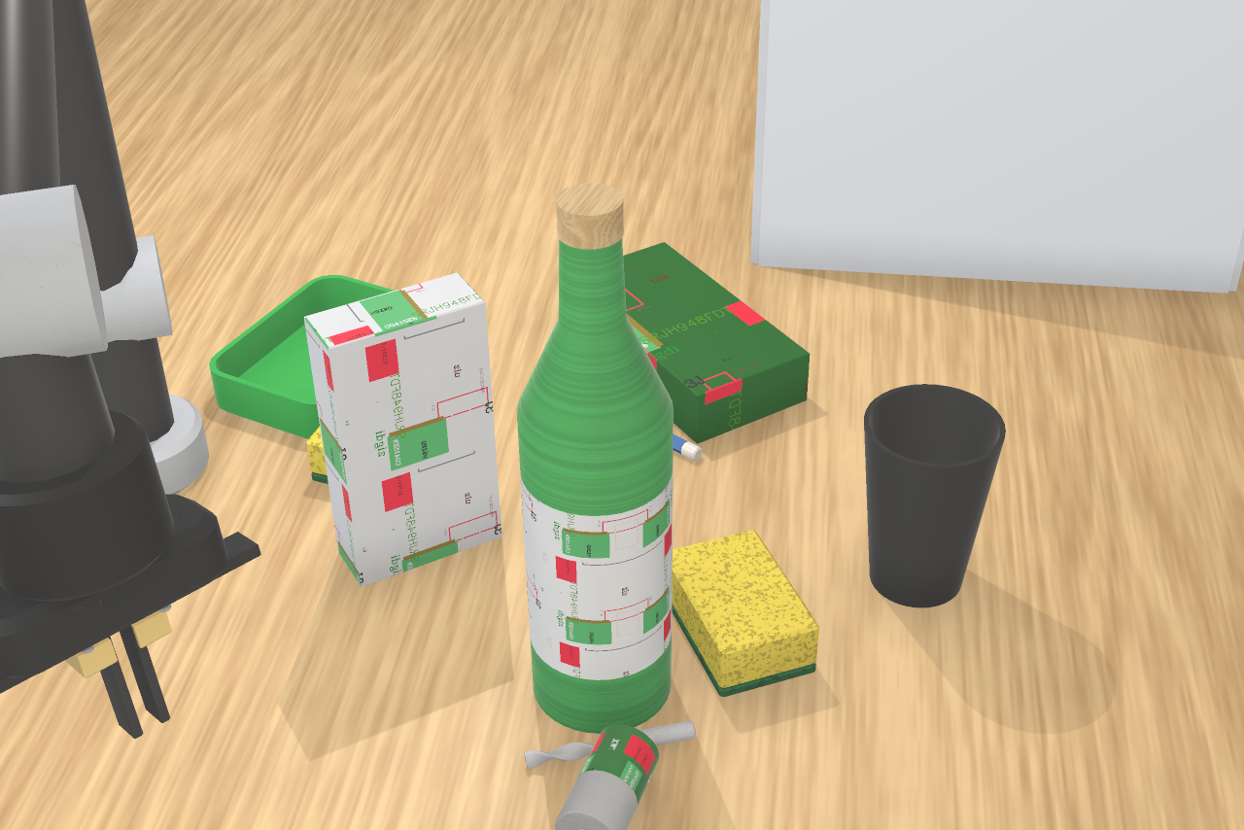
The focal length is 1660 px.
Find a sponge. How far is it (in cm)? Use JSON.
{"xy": [742, 613], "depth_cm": 90.9}
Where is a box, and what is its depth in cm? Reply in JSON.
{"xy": [406, 426], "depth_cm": 93.5}
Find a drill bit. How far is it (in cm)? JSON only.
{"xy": [585, 748], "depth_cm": 86.8}
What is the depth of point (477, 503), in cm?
99.3
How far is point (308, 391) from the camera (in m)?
1.140
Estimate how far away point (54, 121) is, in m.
0.653
